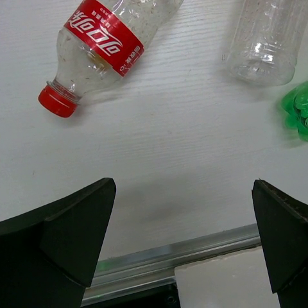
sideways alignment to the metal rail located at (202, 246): Right: 20 mm.
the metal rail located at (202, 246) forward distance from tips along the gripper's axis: 30 mm.
